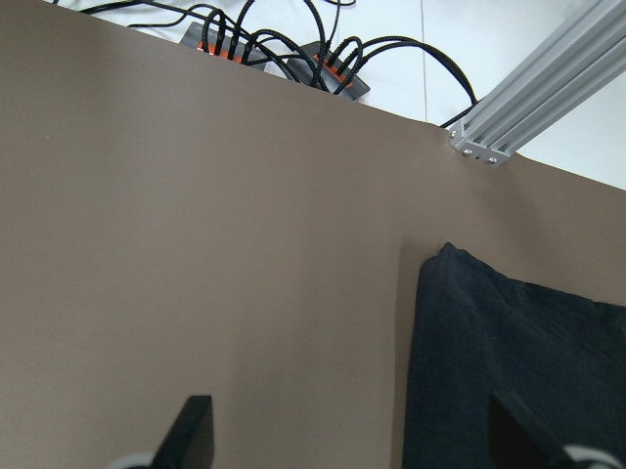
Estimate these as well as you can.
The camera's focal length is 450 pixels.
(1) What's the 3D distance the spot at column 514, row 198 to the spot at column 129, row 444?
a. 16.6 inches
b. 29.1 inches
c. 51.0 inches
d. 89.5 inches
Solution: a.
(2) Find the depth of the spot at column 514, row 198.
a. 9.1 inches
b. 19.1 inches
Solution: b.
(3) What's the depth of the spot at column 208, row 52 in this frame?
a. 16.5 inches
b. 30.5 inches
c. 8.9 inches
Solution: a.
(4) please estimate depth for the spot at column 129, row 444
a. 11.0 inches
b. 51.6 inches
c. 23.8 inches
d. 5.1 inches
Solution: a.
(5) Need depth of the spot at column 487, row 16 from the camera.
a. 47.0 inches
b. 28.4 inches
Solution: b.
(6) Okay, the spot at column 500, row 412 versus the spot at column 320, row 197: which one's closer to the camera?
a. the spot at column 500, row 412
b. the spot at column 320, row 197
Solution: a.
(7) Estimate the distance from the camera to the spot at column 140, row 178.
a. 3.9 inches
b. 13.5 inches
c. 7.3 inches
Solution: b.
